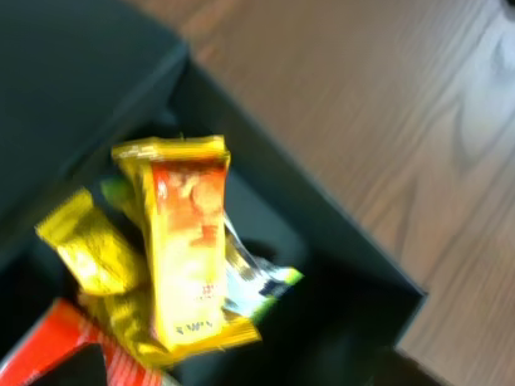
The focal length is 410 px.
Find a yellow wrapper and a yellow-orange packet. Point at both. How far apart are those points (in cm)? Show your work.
Yellow wrapper: at (101, 258), depth ~ 20.3 cm
Yellow-orange packet: at (176, 169), depth ~ 20.1 cm
Difference in the image plane ~ 5.8 cm
Depth difference = 20.3 - 20.1 = 0.2 cm
Straight-line distance = sqrt(difference in the image plane**2 + depth difference**2) = sqrt(5.8**2 + 0.2**2) = 5.8 cm
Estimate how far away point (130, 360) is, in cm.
19.8
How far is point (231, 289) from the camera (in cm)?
22.2
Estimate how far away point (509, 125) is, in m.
0.359
